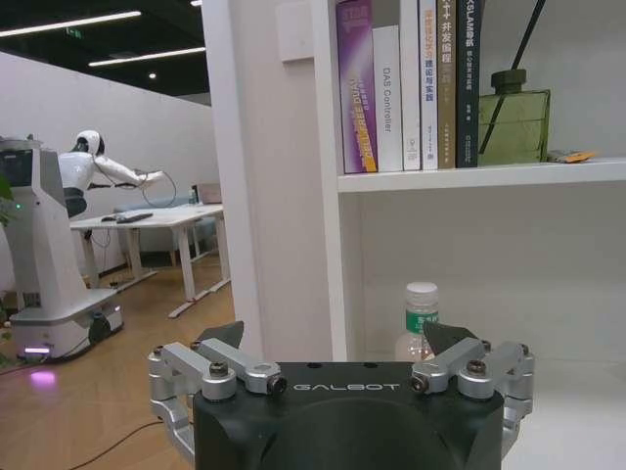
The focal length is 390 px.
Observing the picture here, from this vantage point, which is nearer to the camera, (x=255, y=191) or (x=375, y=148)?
(x=375, y=148)

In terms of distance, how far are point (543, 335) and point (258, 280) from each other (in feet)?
1.714

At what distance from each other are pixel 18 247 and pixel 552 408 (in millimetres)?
2625

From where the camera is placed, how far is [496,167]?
432 mm

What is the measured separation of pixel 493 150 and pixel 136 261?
3.842 m

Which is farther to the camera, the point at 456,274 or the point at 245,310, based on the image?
the point at 245,310

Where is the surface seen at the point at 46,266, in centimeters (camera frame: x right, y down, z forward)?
(-155.4, 15.3, 220.5)

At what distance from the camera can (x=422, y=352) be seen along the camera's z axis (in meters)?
0.469

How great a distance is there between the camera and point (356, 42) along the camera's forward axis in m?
0.458

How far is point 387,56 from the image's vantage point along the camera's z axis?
0.453m

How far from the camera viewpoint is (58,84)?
11.987 ft

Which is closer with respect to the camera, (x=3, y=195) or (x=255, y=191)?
(x=255, y=191)

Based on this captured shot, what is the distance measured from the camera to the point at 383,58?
0.454 meters

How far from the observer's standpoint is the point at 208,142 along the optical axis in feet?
19.305

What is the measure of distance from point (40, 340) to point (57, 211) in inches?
30.23

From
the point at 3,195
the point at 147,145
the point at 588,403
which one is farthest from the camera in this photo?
the point at 147,145

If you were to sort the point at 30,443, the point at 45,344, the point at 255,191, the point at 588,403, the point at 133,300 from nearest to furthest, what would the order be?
the point at 588,403 → the point at 255,191 → the point at 30,443 → the point at 45,344 → the point at 133,300

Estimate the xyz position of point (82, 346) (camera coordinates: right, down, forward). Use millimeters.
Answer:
(-1443, 657, 2367)

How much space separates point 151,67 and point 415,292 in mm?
6569

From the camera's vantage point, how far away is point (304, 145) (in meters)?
0.684

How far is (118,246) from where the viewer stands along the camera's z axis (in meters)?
4.220

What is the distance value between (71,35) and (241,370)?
7.558 m

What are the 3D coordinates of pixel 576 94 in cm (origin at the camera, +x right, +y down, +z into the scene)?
(39.5, -22.0, 57.6)
